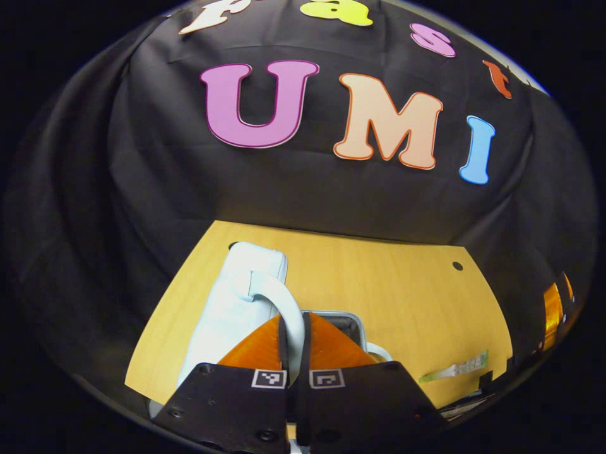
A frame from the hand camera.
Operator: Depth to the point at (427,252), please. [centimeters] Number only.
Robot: 66.5
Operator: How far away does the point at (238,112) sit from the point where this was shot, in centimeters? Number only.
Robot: 44.1
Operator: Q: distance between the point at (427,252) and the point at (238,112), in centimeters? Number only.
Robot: 82.5
